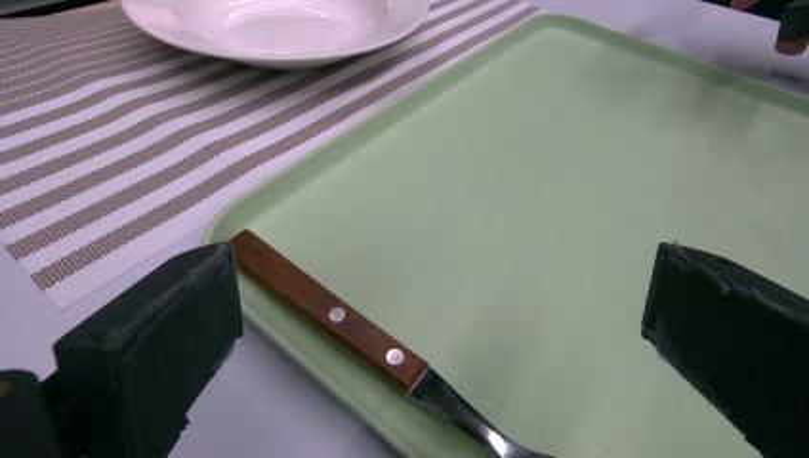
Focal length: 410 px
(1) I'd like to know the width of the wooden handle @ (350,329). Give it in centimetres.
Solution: Around 1.3 centimetres.
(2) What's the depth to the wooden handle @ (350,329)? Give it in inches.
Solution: Around 6.0 inches.
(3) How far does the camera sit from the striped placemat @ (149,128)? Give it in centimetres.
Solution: Around 23.9 centimetres.
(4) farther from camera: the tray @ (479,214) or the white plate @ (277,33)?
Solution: The white plate.
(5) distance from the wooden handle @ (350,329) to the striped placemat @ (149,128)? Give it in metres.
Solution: Around 0.182 metres.
